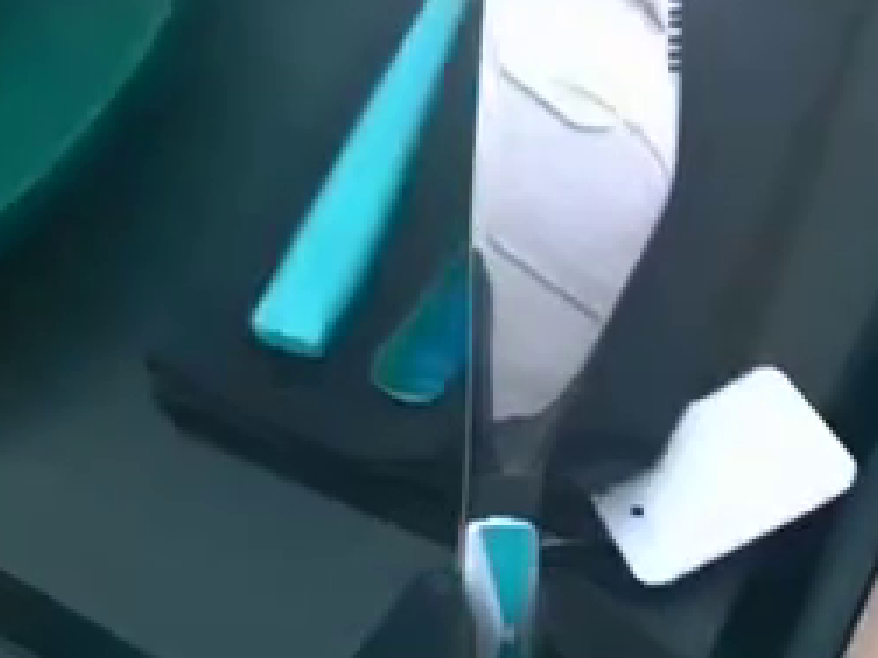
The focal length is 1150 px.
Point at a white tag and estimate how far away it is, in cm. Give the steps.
Position in the image: (722, 477)
Opposite edges: (607, 535), (820, 420)
Span in pixels = sqrt((820 - 607)^2 + (535 - 420)^2) = 242 px
Actual span ≈ 4.7 cm
Distance = focal length * actual span / span in pixels = 1150 * 4.7 / 242 = 22.3 cm
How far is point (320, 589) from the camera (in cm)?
24.0
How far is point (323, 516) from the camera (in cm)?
24.8
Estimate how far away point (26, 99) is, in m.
0.320
